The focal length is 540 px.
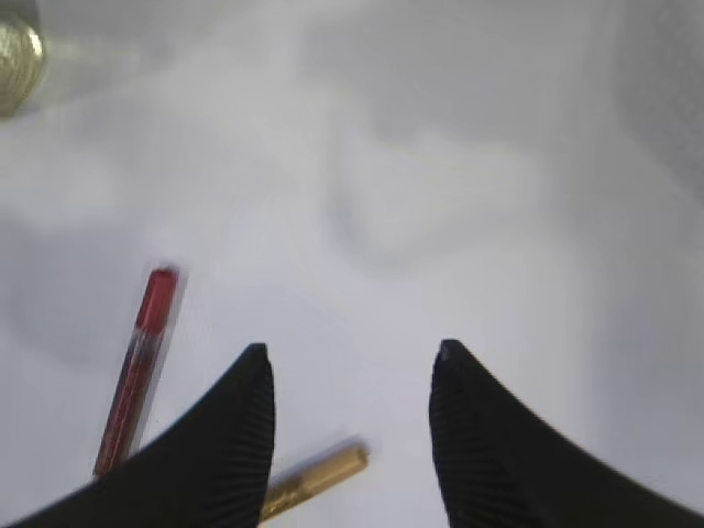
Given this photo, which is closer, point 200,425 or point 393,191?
point 200,425

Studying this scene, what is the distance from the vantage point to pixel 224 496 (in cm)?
7.8

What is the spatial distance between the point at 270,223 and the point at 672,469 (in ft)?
0.731

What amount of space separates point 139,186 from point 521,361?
213 millimetres

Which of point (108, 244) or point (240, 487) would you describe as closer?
point (240, 487)

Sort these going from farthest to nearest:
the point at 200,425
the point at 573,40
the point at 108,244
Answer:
the point at 108,244
the point at 573,40
the point at 200,425

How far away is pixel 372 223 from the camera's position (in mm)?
263

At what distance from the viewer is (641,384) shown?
9.80 inches

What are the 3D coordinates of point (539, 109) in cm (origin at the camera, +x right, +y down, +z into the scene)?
(8.3, -6.0, 24.4)

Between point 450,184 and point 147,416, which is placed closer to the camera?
point 450,184

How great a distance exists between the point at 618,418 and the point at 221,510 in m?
0.231

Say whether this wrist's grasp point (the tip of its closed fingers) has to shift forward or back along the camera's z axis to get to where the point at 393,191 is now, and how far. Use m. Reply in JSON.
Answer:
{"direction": "forward", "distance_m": 0.138}

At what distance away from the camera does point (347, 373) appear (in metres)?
0.275

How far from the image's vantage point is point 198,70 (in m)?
0.271

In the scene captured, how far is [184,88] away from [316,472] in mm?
205

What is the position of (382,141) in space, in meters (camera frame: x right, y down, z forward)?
(0.013, -0.049, 0.258)

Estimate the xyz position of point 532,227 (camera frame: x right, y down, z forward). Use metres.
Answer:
(0.082, -0.007, 0.249)

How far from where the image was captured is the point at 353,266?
26.8 centimetres

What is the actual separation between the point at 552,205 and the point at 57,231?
0.846 ft

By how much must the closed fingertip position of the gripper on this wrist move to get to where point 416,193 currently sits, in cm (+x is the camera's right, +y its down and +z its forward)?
(3.1, -4.9, 13.6)

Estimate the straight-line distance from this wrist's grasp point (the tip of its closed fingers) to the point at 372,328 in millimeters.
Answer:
150

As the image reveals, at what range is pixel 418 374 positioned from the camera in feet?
0.879

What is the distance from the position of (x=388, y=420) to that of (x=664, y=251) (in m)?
0.151

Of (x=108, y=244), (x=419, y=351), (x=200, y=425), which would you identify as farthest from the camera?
(x=108, y=244)

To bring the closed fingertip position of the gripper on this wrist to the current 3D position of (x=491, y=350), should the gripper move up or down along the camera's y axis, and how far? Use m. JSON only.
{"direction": "down", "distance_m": 0.026}

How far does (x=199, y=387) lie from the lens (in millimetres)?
292

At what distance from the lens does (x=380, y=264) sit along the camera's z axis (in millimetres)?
265
